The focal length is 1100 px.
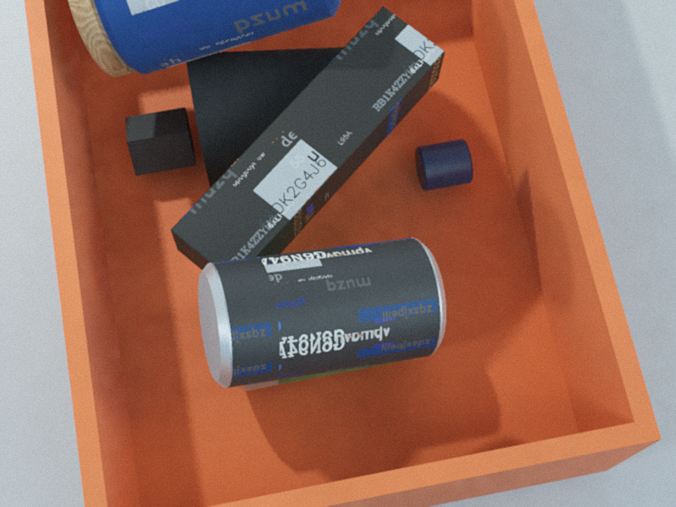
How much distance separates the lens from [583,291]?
24.64 inches

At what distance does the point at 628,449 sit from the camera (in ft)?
1.929

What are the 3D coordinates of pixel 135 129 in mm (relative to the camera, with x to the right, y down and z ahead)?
(-133, -82, 722)

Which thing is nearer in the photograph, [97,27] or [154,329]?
[97,27]

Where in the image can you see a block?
(160, 141)

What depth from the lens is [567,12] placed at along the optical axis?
795 millimetres

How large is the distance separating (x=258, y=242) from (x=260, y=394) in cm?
12.9

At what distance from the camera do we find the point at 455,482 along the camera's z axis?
1.880 ft

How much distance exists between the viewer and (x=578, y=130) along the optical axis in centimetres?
76.4

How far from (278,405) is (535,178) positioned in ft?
0.708

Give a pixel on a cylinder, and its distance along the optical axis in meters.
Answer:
(444, 165), 0.720 meters

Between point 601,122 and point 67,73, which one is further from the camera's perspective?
point 601,122

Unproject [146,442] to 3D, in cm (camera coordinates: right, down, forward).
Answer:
(-12.0, 11.8, 68.7)

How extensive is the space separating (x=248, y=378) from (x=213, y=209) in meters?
0.108

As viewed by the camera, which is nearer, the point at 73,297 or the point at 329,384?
the point at 73,297

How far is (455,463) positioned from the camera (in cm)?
56.9

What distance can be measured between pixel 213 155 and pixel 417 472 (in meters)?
0.237

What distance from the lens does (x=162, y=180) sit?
2.445 ft

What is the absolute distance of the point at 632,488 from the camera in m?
0.684
